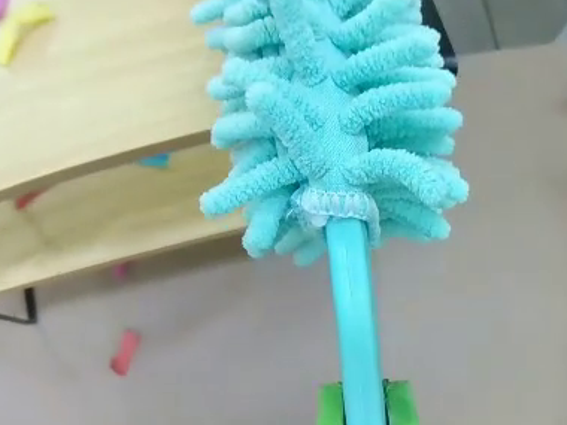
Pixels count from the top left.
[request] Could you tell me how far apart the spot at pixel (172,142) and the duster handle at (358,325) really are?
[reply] Just about 173 mm.
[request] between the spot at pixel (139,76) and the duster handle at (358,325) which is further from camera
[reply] The spot at pixel (139,76) sits farther back.
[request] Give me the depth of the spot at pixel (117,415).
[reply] It's about 546 mm away.
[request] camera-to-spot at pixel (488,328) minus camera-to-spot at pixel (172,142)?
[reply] Roughly 296 mm farther from the camera.
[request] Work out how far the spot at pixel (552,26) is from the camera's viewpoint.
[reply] Close to 1662 mm.
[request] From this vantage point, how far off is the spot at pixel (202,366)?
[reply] 559 mm or so.
